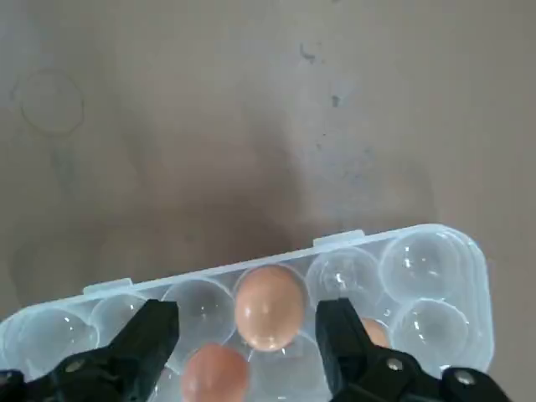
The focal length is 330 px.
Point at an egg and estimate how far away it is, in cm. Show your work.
Location: (270, 301)
Endpoints: (269, 265), (269, 350)
Apparent span = 350 − 265 = 85 px
True span ≈ 4.8 cm
Distance from the camera = focal length × true span / apparent span = 330 × 4.8 / 85 = 18.6 cm
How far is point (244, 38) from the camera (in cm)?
20.6
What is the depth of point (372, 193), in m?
0.221
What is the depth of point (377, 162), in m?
0.218
